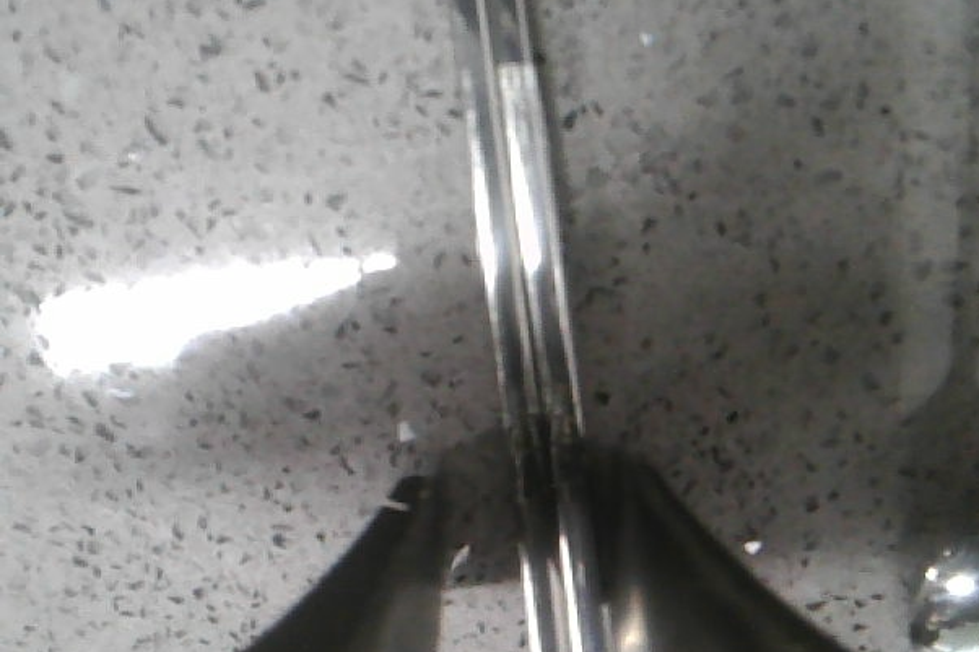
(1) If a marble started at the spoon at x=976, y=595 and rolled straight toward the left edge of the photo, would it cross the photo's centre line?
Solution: Yes.
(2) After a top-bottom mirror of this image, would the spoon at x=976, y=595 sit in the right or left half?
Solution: Right.
